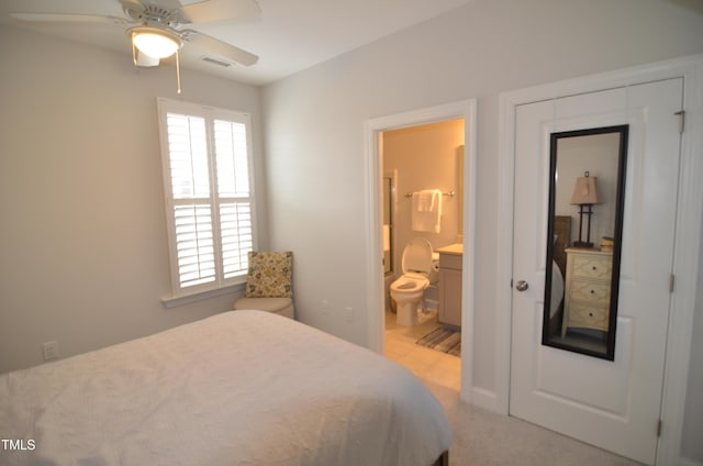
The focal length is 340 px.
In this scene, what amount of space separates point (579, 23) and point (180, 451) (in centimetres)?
260

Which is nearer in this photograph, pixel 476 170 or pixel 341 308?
pixel 476 170

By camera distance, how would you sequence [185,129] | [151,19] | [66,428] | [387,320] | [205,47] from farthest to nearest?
[387,320]
[185,129]
[205,47]
[151,19]
[66,428]

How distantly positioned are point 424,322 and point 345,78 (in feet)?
9.22

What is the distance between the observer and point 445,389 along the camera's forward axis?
261cm

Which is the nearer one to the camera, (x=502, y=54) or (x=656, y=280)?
(x=656, y=280)

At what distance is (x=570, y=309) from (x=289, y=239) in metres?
2.53

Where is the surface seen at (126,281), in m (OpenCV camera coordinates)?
(-1.86, 0.41, 2.78)

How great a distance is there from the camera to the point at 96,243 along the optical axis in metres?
2.61

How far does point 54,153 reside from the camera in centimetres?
240

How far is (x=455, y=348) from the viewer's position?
3297 mm

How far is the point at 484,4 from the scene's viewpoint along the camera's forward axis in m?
2.08

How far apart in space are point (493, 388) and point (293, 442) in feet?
5.68

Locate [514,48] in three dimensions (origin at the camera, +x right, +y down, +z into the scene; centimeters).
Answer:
(98, -110, 201)

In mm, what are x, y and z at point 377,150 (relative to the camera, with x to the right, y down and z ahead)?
(214, -688, 2779)

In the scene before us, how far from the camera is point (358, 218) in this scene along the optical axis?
2.92 meters

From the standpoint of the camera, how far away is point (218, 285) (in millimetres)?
3320

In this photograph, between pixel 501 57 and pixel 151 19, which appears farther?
pixel 501 57

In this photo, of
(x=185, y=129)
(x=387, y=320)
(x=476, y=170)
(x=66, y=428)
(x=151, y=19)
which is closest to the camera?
(x=66, y=428)

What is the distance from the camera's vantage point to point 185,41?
1.68 metres

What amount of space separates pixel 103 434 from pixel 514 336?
2.16 metres

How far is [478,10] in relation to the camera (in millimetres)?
2107

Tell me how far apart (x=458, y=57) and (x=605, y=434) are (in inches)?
96.1
